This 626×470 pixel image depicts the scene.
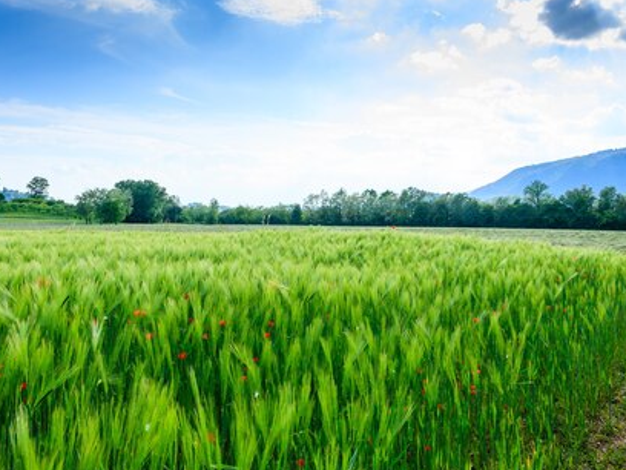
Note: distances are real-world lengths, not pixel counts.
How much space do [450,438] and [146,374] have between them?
166cm

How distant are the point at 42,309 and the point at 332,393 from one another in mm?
2110

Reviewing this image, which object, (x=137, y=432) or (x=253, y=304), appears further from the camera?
(x=253, y=304)

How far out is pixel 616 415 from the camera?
482 cm

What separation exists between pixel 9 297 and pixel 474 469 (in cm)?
353

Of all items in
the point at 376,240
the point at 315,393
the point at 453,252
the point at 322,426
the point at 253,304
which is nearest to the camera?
the point at 322,426

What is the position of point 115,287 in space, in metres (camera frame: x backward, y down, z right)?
(-4.11, 0.44, -1.65)

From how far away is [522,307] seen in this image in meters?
4.08

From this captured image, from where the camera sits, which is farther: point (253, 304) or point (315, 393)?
point (253, 304)

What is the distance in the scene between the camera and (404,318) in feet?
11.8

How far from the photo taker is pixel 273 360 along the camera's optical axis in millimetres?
2510

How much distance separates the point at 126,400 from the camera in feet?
7.79

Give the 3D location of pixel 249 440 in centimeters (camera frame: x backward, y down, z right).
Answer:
(-168, 71, -21)

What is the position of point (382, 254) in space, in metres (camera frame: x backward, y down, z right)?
(-9.79, 0.40, 1.50)

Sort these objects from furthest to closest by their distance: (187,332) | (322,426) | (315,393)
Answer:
(187,332) → (315,393) → (322,426)

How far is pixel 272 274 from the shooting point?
5.07 metres

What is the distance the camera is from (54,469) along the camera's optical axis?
59.9 inches

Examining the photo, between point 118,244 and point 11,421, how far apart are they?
34.0 feet

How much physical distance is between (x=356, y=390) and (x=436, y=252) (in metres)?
8.23

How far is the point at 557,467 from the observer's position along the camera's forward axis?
3.65m

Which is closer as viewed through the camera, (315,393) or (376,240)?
(315,393)

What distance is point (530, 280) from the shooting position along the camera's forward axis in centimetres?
547

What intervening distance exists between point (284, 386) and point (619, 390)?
5357 millimetres
